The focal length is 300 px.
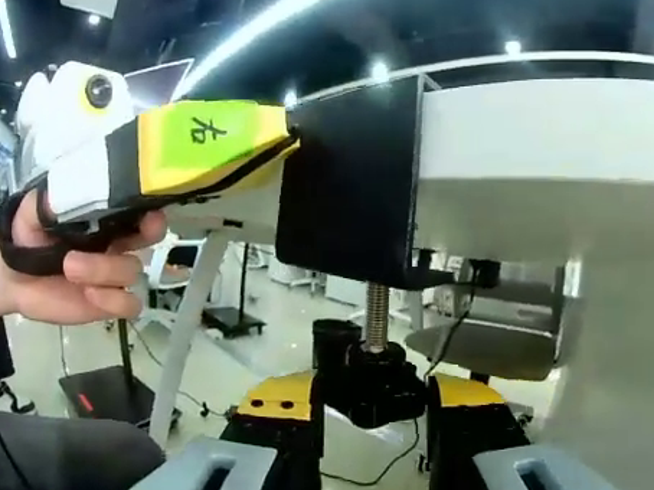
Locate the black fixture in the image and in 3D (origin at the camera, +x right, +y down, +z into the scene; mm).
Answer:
(350, 179), at (6, -17, 76)

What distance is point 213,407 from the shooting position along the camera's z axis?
3.301ft

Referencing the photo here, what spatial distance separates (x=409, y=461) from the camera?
0.78 m

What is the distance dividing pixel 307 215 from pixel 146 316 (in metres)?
1.85

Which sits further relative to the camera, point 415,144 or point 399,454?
point 399,454

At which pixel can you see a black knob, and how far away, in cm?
(370,385), 9.6 cm

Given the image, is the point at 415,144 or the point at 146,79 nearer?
the point at 415,144

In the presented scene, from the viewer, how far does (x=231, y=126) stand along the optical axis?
8.0cm

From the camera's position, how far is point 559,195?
0.171 feet

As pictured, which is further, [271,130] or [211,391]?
[211,391]

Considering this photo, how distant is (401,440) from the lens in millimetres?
913

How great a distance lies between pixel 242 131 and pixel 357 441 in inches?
43.86

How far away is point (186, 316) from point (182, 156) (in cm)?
71.4

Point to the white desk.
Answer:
(598,140)

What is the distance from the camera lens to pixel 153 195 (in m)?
0.08

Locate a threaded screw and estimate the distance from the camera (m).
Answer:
[375, 309], 0.098 m

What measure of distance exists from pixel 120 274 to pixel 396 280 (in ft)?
0.48

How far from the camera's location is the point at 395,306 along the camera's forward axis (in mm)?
2351

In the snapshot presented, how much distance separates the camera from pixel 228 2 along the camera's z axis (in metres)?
0.67

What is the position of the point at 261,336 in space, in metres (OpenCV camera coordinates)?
(-0.440, 0.593, 1.898)

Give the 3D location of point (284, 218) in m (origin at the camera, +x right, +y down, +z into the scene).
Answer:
(-0.013, -0.008, 0.094)
